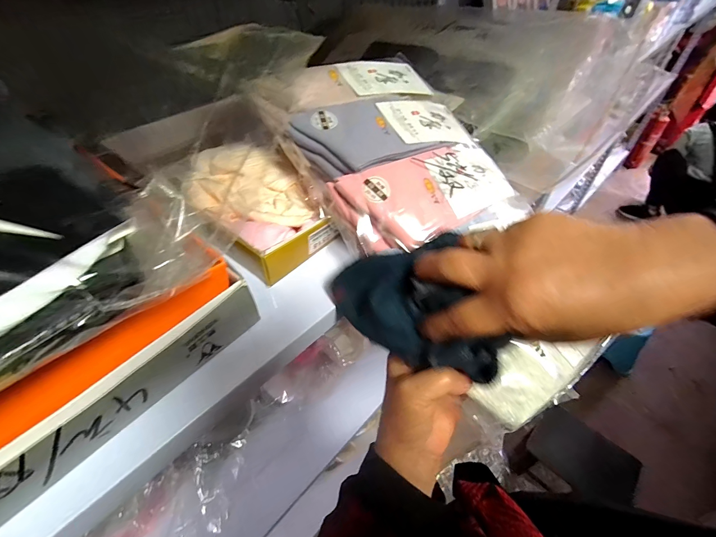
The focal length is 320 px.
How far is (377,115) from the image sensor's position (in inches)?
12.72

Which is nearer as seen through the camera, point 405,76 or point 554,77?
point 405,76

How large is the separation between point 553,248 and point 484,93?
0.342 m

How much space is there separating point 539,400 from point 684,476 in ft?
5.271

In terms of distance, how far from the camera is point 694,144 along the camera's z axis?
1.859 metres

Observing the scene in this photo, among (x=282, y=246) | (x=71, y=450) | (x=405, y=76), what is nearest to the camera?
(x=71, y=450)

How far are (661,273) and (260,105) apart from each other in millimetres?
351

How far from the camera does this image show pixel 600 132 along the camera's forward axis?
1.642 meters

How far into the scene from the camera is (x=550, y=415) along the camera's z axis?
1033mm

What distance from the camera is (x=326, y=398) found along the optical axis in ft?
2.208

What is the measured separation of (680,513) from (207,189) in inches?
75.29

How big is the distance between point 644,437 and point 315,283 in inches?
65.76

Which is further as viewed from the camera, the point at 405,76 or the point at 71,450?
the point at 405,76

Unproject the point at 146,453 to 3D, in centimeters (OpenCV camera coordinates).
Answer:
(-13.5, 11.9, 20.8)

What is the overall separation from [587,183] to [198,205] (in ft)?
7.345

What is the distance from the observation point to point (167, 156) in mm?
482

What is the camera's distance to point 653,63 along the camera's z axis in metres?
1.550

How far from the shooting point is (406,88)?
1.224ft

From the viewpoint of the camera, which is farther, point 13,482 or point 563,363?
point 563,363

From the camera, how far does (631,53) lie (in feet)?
4.360

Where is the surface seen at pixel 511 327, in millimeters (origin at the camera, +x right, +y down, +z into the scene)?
(87, 34, 183)

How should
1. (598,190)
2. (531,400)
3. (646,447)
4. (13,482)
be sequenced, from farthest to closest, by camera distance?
(598,190) > (646,447) > (531,400) > (13,482)

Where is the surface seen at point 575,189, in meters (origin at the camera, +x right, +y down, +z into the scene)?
(1.312, -0.479, 1.952)
